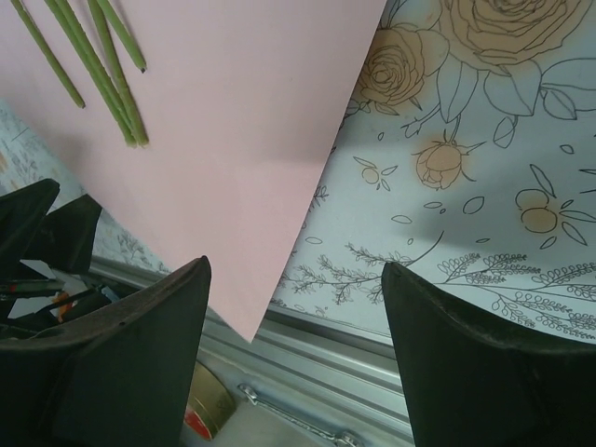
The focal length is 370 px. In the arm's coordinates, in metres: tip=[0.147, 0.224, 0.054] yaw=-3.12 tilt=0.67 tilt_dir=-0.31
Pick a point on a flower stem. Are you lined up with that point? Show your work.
Flower stem: at (57, 69)
Where the gripper would land, going straight down: (349, 219)
Error right in the image: about -0.239 m
Error up in the image: about 0.033 m
Image right, in the arm's axes = (cos(yaw), sin(yaw)) = (cos(-3.12), sin(-3.12)) = (-1.000, -0.022)
Image up, in the arm's axes = (-sin(yaw), cos(yaw)) = (0.022, -1.000)
Move = error right * image right + error up * image up = -0.239 * (-1.000, -0.022) + 0.033 * (0.022, -1.000) = (0.240, -0.028) m
Target = tip + move = (0.147, 0.224) + (0.240, -0.028) = (0.387, 0.196) m
Length of the move = sqrt(0.240^2 + (-0.028)^2) = 0.242 m
Lined up (within 0.02 m)? 0.242 >= 0.02, so no
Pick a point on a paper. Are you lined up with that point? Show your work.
Paper: at (245, 88)
Where the gripper would land, going straight down: (349, 219)
Error right in the image: about -0.060 m
Error up in the image: about 0.051 m
Image right, in the arm's axes = (cos(yaw), sin(yaw)) = (cos(-3.12), sin(-3.12)) = (-1.000, -0.022)
Image up, in the arm's axes = (-sin(yaw), cos(yaw)) = (0.022, -1.000)
Move = error right * image right + error up * image up = -0.060 * (-1.000, -0.022) + 0.051 * (0.022, -1.000) = (0.061, -0.050) m
Target = tip + move = (0.147, 0.224) + (0.061, -0.050) = (0.208, 0.174) m
Length of the move = sqrt(0.061^2 + (-0.050)^2) = 0.079 m
Lined up (within 0.02 m)? 0.079 >= 0.02, so no
